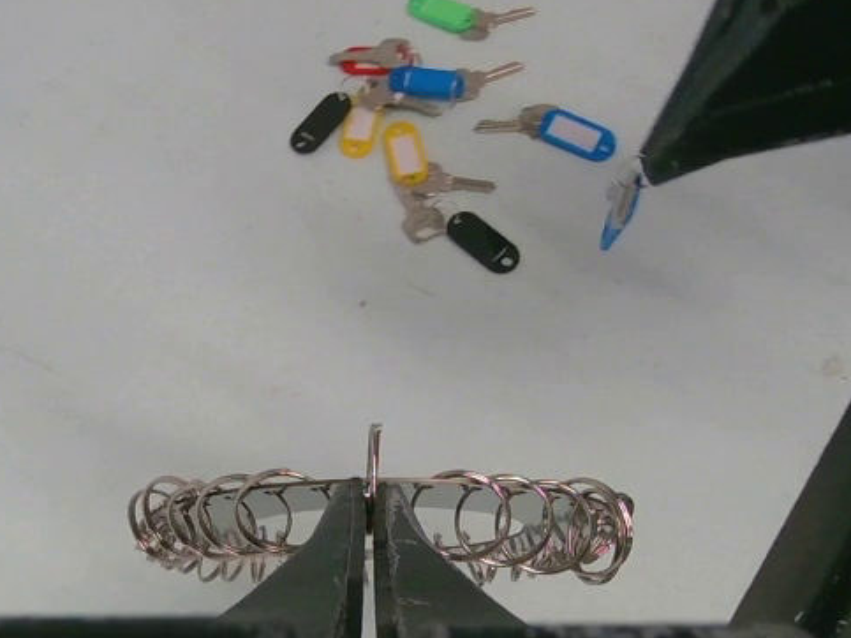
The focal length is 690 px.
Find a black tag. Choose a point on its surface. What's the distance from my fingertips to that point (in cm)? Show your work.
Where the fingertips would meet: pixel (369, 499), depth ≈ 14.9 cm
Black tag: pixel (471, 235), depth ≈ 39.8 cm
Ahead = object depth - fingertip depth = 39.8 - 14.9 = 24.9 cm
Right of the fingertips ≈ 5.6 cm
Down from the fingertips ≈ -12.3 cm
Straight-line distance = sqrt(ahead^2 + right^2 + down^2) = sqrt(24.9^2 + 5.6^2 + (-12.3)^2) = 28.3 cm
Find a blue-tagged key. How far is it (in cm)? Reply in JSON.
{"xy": [545, 122], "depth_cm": 41.9}
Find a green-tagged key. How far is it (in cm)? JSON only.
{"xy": [467, 29], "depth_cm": 44.9}
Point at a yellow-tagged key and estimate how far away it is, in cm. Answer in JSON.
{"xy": [404, 148], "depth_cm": 42.1}
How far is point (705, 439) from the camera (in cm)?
35.7
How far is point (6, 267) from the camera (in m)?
0.418
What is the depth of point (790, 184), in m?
0.402
